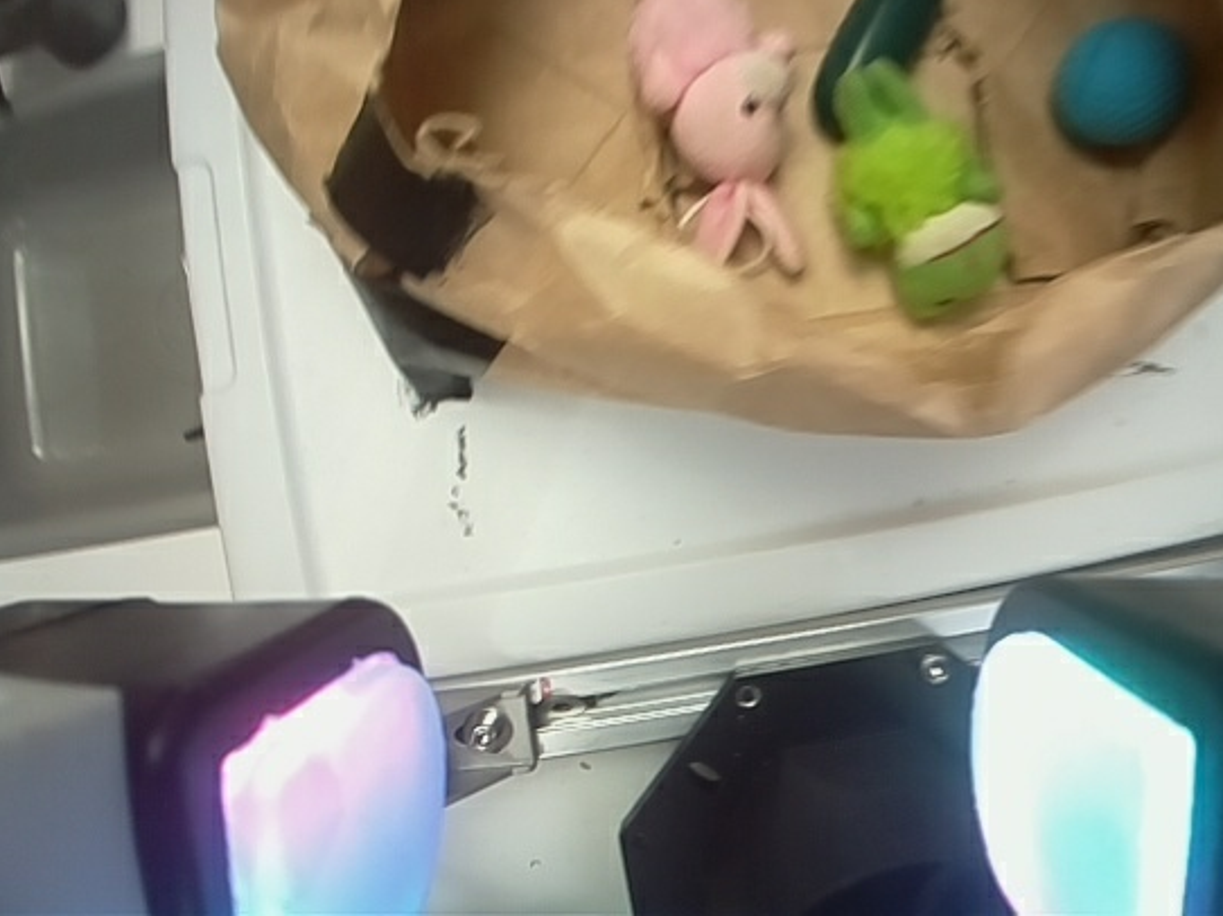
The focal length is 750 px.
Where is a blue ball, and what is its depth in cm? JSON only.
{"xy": [1127, 75], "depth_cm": 22.1}
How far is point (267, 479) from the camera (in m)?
0.25
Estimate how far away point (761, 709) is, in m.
0.23
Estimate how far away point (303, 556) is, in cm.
24.6
